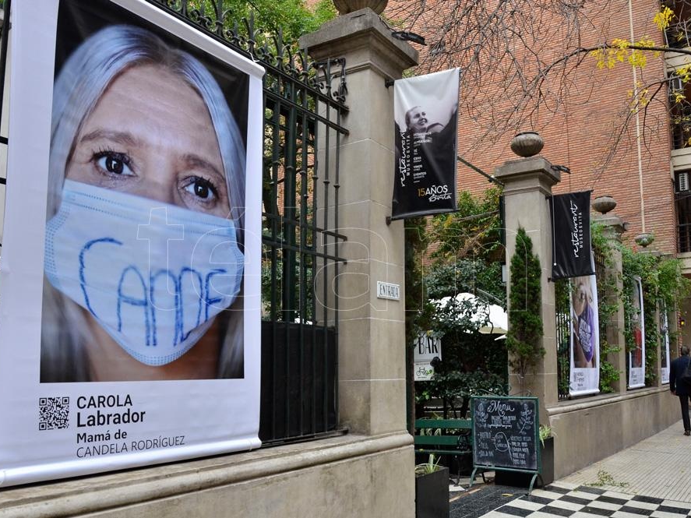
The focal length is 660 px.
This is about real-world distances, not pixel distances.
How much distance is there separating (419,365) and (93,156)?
8674mm

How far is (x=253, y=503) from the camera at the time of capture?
417 centimetres

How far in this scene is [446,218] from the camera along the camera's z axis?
18297 mm

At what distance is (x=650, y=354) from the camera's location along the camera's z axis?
58.8ft

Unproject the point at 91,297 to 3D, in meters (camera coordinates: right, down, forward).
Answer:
(-1.39, 0.21, 3.56)

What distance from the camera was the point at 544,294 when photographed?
10.4 metres

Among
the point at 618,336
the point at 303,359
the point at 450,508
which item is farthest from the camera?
the point at 618,336

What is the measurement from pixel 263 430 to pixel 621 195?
770 inches

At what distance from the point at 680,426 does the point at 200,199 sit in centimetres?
1823

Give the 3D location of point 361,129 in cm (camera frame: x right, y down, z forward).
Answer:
(14, -117, 594)

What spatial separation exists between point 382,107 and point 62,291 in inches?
144

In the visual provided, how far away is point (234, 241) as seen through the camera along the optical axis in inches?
182

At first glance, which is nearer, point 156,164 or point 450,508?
point 156,164

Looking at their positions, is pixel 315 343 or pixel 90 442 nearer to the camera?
pixel 90 442

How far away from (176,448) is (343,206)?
276 centimetres

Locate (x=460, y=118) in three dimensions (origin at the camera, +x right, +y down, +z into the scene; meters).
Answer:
(3.64, -4.46, 20.88)

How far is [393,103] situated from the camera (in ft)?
20.7

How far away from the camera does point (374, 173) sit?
230 inches

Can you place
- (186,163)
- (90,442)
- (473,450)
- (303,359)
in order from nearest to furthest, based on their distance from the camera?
1. (90,442)
2. (186,163)
3. (303,359)
4. (473,450)

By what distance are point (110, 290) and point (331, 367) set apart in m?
2.43

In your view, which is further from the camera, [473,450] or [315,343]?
[473,450]

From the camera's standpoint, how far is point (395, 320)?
239 inches

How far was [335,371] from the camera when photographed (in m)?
5.67
